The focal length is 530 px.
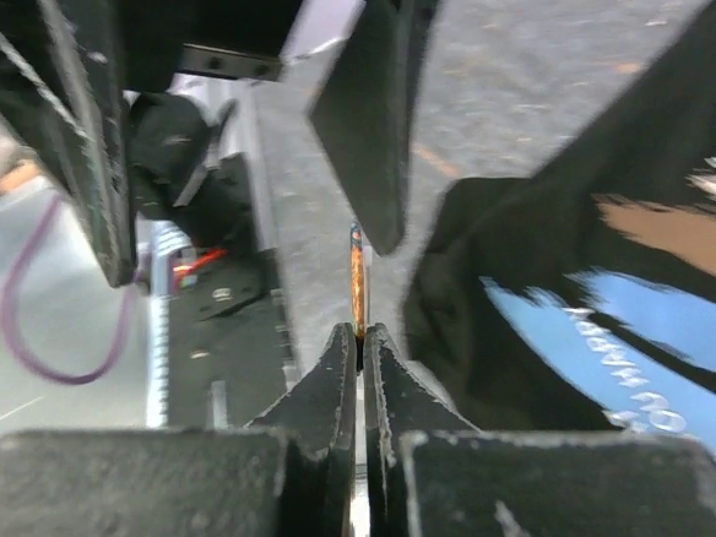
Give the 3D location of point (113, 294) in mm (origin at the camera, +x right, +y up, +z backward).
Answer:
(-244, -26, -531)

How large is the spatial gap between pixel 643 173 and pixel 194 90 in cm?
56.3

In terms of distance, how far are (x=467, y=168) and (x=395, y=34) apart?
10.68 inches

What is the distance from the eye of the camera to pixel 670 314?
30.0 cm

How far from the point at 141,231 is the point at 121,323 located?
4.54 inches

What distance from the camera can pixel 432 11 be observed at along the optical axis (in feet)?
0.603

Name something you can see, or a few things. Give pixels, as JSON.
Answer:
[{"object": "brooch", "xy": [357, 278]}]

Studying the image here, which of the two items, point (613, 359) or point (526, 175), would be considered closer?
point (613, 359)

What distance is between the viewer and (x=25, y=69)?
0.140 m

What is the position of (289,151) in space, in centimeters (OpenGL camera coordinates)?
(-7.0, 12.1, -55.0)

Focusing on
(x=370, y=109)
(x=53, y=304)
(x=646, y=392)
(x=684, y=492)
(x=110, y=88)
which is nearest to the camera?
(x=684, y=492)

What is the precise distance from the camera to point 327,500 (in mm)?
48

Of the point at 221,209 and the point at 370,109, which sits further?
the point at 221,209

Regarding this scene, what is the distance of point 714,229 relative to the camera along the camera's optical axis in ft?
1.018

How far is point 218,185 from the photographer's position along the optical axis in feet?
1.605

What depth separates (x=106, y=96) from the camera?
0.401 ft

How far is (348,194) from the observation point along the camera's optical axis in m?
0.205
